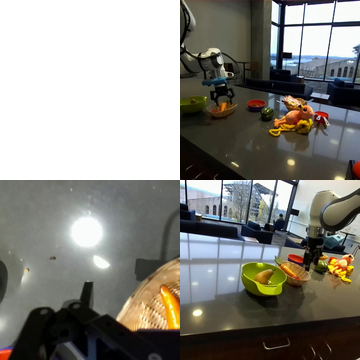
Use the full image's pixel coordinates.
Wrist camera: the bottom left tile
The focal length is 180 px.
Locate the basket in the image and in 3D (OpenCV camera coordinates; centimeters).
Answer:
[141,305], at (6.5, 4.5, 22.6)

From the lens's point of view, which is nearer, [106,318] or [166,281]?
[106,318]

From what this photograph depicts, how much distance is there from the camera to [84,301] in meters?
0.128

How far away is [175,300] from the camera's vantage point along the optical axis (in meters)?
0.211

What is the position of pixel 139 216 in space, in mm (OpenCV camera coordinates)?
(64, -69, 233)

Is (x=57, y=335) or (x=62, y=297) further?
(x=62, y=297)

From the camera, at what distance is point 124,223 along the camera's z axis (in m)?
0.240

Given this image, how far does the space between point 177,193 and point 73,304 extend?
190 mm

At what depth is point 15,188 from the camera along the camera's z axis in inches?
10.86

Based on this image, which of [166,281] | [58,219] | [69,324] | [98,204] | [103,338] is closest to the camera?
[103,338]

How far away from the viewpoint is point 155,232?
0.230 m

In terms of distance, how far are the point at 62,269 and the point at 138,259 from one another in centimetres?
11.4

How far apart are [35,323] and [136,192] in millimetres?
199

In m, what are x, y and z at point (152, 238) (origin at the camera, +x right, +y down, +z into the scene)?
(0.081, -0.041, 0.233)

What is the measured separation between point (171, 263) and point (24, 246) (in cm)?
21.5

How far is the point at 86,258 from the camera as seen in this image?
267 mm

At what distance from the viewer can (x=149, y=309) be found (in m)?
0.238

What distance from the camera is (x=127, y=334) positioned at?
0.082 meters
